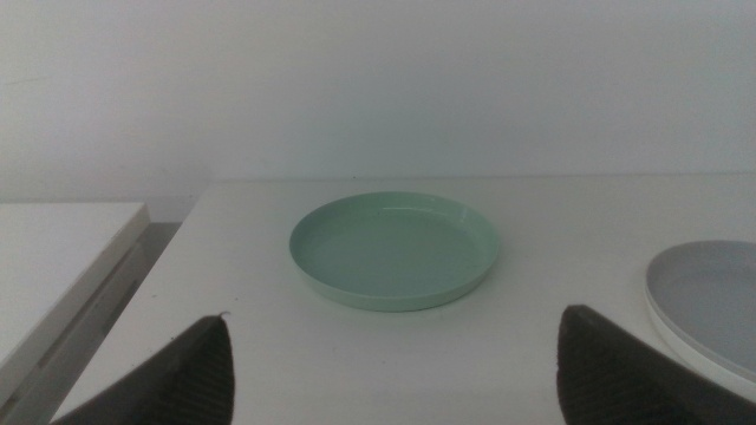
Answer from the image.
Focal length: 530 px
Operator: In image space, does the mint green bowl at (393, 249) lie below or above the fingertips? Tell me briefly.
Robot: In the photo, the mint green bowl at (393, 249) is above the fingertips.
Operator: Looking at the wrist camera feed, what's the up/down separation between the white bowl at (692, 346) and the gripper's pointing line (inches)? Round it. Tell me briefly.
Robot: 5 in down.
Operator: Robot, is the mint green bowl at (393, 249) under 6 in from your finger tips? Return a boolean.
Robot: false
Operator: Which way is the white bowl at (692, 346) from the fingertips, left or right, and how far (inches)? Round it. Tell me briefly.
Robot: It's 8 in to the right.
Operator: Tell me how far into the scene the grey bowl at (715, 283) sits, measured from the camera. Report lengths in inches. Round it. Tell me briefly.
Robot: It's 17 in away.
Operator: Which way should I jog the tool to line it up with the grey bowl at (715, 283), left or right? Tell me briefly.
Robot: The answer is right.
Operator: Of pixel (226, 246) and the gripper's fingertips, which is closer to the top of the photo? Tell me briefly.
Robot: Pixel (226, 246) is closer to the top edge than the gripper's fingertips.
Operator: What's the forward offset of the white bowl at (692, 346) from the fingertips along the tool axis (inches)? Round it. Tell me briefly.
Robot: 7 in from the fingertips.
